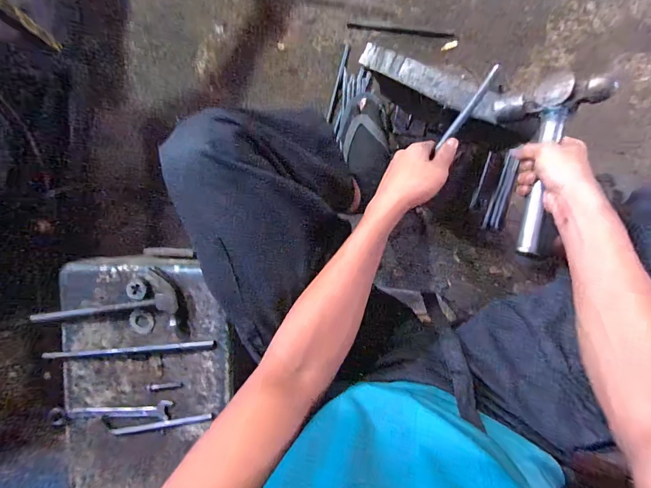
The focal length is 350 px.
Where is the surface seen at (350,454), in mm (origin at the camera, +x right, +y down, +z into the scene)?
(21, 178, 297)

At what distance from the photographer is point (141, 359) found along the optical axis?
621 mm

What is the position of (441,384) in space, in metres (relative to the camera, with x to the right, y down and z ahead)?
(0.135, 0.163, 0.409)

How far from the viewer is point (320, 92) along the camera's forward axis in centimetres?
93.3

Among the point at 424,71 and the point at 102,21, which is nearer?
the point at 424,71

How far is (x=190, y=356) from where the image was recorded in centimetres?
61.2

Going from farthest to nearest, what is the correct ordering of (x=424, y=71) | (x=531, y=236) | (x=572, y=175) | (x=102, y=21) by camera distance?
(x=102, y=21), (x=424, y=71), (x=531, y=236), (x=572, y=175)

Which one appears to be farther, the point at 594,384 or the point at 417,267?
the point at 417,267

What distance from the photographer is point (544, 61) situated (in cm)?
87.5

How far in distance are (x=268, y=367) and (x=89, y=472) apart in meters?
0.568

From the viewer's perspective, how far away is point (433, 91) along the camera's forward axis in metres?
0.564

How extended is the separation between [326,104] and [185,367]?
0.711m

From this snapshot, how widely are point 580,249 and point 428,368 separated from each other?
0.709 ft

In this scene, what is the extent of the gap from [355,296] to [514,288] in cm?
66.4

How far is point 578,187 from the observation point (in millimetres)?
396

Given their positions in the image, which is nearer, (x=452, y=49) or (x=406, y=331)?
(x=406, y=331)

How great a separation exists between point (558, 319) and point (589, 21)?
85.1 cm

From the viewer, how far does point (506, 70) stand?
88.8 cm

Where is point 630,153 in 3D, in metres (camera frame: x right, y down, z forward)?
(0.726, -0.215, 0.836)

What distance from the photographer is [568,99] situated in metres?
0.461

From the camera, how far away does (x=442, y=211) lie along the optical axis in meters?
0.906

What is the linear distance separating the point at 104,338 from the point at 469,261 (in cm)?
82.7

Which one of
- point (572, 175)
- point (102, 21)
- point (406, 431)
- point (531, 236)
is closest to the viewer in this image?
point (406, 431)
